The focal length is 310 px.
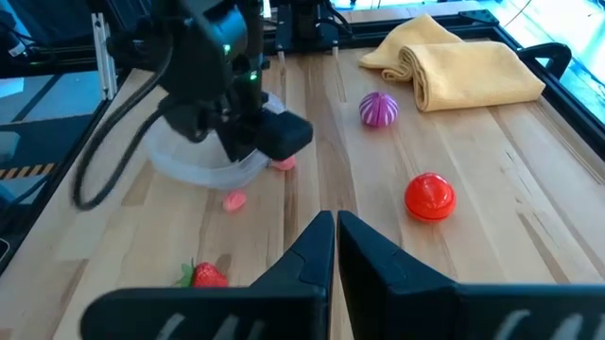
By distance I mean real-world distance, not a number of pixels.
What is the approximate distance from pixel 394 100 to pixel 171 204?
13.48 inches

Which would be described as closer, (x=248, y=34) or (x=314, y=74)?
(x=248, y=34)

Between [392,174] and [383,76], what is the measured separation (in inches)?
8.87

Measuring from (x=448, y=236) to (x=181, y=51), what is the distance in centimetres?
31.5

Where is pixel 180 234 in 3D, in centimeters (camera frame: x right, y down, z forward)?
(-15.0, 7.4, 35.8)

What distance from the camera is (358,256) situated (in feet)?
0.24

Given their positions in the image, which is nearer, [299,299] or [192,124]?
[299,299]

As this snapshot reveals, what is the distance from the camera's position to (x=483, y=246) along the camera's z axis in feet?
1.07

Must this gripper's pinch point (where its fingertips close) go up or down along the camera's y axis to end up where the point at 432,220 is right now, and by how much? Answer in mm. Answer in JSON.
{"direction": "down", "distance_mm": 36}

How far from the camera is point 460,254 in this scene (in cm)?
32.1

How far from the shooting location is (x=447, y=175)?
1.287 ft

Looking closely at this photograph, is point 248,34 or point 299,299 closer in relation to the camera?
point 299,299

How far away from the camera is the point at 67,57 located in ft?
2.09

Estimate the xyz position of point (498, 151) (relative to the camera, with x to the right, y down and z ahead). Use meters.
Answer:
(0.259, -0.027, 0.414)

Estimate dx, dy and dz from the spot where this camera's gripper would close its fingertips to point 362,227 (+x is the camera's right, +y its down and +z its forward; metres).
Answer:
(0.005, -0.002, -0.020)

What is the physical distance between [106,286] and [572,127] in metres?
0.63

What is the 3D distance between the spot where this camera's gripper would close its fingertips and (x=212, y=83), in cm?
18.0

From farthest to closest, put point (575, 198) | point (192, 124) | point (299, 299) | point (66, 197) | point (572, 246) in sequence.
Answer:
point (66, 197), point (575, 198), point (572, 246), point (192, 124), point (299, 299)

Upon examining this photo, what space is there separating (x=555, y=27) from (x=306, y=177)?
3.15m

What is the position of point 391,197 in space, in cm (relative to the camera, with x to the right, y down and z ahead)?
(10.2, 3.2, 37.4)

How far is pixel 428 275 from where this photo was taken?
63mm

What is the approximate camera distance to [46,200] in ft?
1.33

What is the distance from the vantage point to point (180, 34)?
0.720ft

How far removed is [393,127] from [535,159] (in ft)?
0.62

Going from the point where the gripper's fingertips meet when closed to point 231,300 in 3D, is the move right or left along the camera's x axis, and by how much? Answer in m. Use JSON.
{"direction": "left", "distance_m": 0.019}

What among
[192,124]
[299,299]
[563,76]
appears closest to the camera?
[299,299]

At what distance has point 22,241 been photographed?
36.6cm
